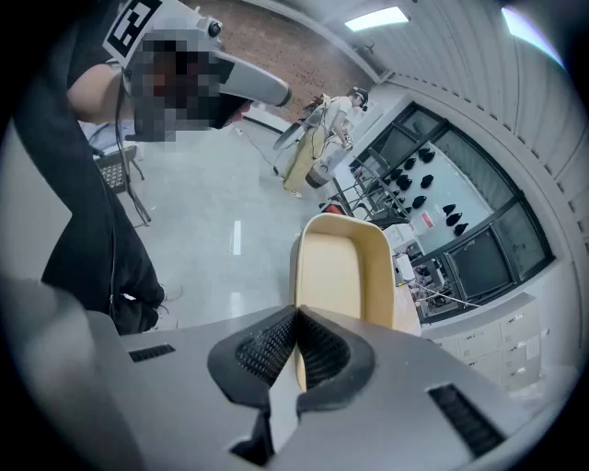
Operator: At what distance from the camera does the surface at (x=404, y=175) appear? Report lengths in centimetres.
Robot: About 242.7 centimetres.
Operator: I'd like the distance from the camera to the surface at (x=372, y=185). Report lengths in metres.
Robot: About 2.999 metres.
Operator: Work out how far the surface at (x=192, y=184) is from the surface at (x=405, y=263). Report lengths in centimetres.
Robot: About 228.0 centimetres.
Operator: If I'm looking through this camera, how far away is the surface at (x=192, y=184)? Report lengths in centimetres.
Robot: About 141.0 centimetres.
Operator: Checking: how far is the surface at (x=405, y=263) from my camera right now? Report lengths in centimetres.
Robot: About 85.6 centimetres.
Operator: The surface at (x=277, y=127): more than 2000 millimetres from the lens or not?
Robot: Yes.
